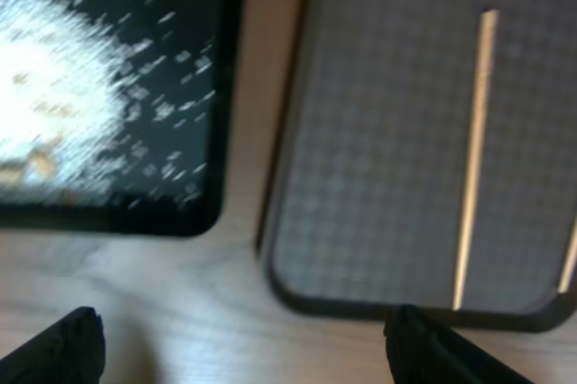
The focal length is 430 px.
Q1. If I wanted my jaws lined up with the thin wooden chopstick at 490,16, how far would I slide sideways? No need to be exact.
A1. right: 19 cm

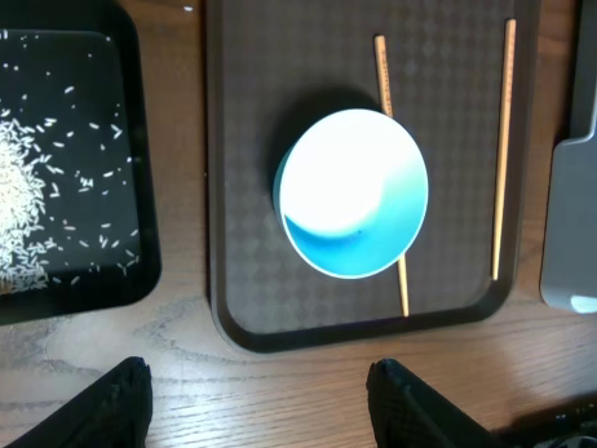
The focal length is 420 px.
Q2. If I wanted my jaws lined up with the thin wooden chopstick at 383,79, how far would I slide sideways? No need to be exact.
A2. right: 10 cm

